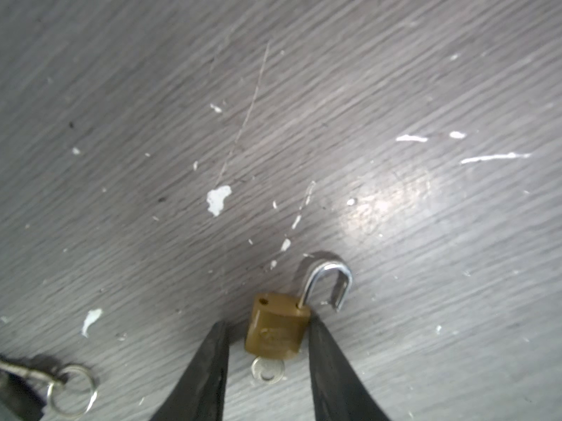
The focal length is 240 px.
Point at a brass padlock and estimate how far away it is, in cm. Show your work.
Position in the image: (282, 313)
Endpoints: (250, 352), (338, 261)
Size in pixels = sqrt((338 - 250)^2 + (352 - 261)^2) = 127 px
True size ≈ 4.6 cm
Distance = focal length * true size / size in pixels = 240 * 4.6 / 127 = 8.7 cm
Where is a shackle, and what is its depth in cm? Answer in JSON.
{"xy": [322, 266], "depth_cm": 8.7}
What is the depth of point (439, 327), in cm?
9.3
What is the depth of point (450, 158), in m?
0.075
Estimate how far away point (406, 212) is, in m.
0.081
